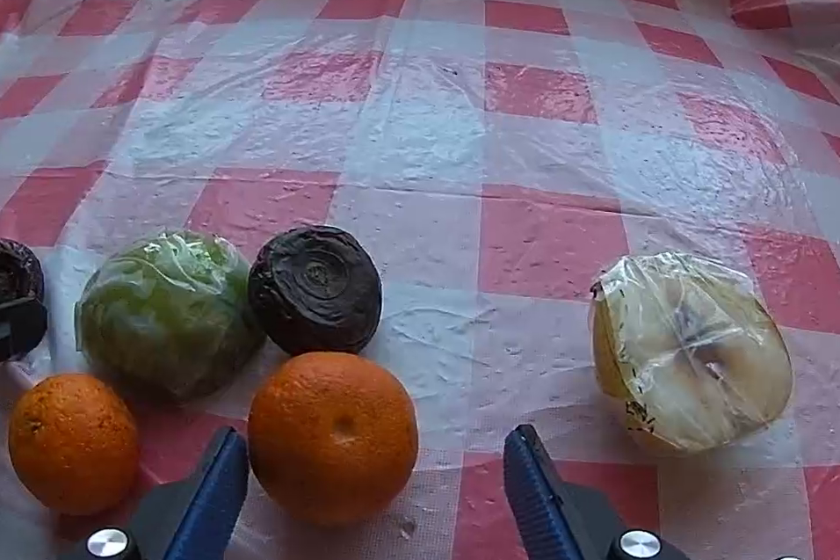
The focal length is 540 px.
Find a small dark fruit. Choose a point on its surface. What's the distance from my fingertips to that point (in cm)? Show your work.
Where the fingertips would meet: pixel (384, 452), depth ≈ 12.9 cm
Small dark fruit: pixel (315, 287), depth ≈ 15.0 cm
Forward = object depth - fingertip depth = 15.0 - 12.9 = 2.1 cm
Right of the fingertips ≈ -1.9 cm
Down from the fingertips ≈ -4.1 cm
Straight-line distance = √(forward² + right² + down²) = √(2.1² + (-1.9)² + (-4.1)²) = 5.0 cm
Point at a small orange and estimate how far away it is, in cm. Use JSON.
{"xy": [334, 441], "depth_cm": 11.4}
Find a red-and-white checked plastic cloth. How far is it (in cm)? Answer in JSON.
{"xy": [519, 44], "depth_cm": 29.3}
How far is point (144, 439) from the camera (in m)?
0.147
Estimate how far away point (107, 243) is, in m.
0.199
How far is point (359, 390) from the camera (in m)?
0.120
